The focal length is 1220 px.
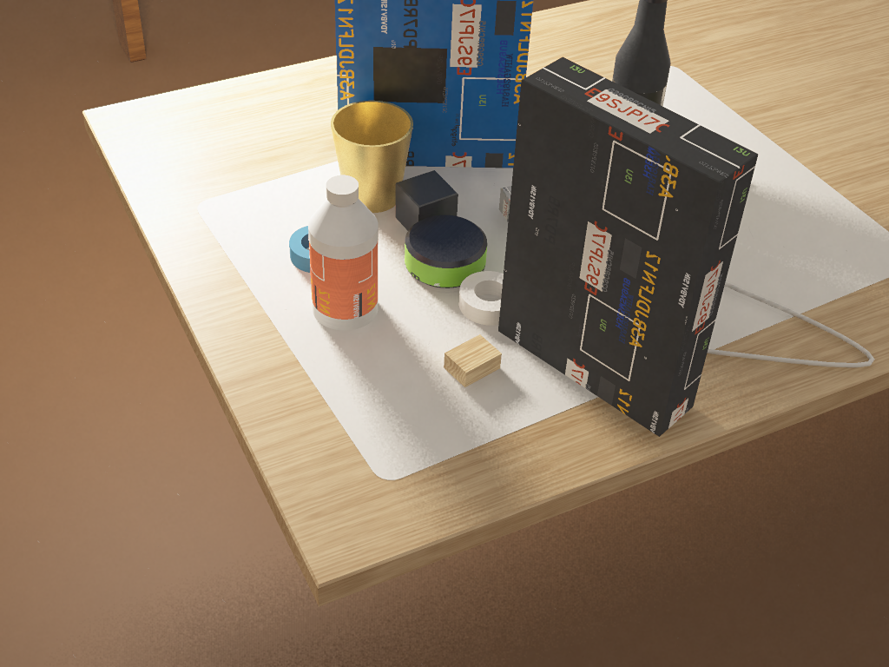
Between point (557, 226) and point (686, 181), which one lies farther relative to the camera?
point (557, 226)

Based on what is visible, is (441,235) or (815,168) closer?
(441,235)

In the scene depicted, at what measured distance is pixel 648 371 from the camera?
1084mm

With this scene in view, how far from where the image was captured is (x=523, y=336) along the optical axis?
46.77 inches

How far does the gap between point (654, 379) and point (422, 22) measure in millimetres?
466

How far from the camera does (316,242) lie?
114.2 centimetres

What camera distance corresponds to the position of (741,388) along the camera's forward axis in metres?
1.17

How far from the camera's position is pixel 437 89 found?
133.8cm

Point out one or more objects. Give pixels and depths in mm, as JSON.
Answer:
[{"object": "block", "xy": [472, 360], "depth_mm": 1153}, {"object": "box", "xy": [619, 240], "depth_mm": 1027}]

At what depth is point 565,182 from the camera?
1039 millimetres

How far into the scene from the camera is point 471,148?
139.3 centimetres

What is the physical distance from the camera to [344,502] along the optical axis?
105.1cm

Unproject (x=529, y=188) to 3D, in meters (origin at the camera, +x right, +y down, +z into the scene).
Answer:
(0.074, -0.127, 1.075)

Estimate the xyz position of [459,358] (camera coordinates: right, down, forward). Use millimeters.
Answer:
(14, 23, 1155)

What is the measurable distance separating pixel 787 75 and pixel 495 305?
62.3cm

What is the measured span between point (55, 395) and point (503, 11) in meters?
1.08

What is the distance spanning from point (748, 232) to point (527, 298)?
328mm

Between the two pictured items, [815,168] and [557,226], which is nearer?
[557,226]
